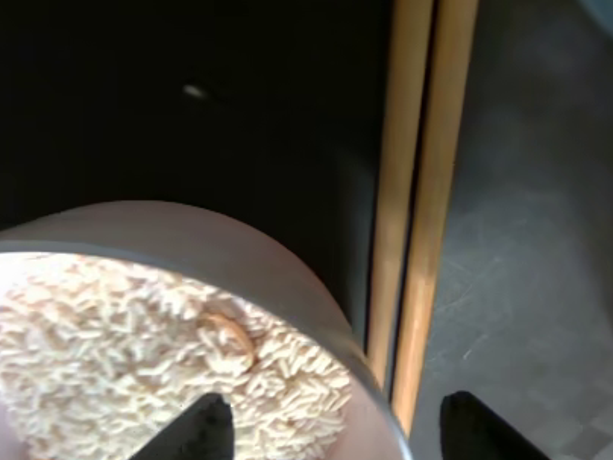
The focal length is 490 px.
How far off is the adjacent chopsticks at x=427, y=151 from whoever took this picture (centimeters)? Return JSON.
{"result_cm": 10.7}
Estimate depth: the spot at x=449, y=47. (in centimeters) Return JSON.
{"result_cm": 9.8}
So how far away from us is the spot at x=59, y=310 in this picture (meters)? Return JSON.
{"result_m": 0.125}
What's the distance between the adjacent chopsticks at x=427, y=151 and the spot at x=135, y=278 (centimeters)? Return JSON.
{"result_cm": 7.4}
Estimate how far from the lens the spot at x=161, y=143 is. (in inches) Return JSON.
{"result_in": 4.4}
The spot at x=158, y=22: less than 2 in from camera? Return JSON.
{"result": false}
